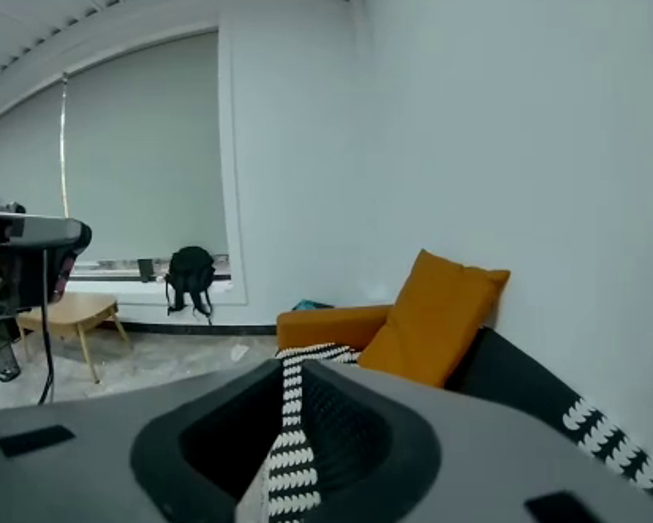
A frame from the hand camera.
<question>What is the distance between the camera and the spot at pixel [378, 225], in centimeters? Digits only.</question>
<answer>152.5</answer>
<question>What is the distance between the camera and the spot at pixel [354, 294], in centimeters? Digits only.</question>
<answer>173.6</answer>
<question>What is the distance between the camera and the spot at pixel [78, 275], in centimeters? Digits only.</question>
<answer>163.4</answer>
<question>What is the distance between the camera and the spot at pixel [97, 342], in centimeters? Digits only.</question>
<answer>141.1</answer>
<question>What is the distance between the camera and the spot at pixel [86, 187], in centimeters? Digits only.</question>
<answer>135.8</answer>
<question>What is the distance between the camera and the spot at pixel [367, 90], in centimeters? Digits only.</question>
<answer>136.6</answer>
